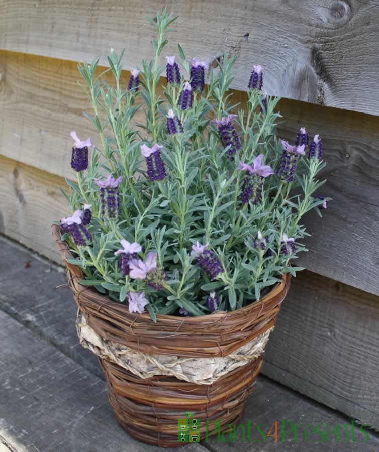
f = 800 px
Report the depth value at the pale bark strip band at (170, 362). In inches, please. The camera is 27.5 in from the pale bark strip band at (170, 362).
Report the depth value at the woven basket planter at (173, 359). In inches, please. The camera is 27.6 in from the woven basket planter at (173, 359).
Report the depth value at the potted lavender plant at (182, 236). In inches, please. The camera is 28.2 in from the potted lavender plant at (182, 236).
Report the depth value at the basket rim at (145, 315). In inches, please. The camera is 26.9 in from the basket rim at (145, 315).
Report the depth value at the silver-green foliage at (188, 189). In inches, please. The camera is 29.9 in from the silver-green foliage at (188, 189).
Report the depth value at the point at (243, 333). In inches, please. The camera is 27.7 in from the point at (243, 333).
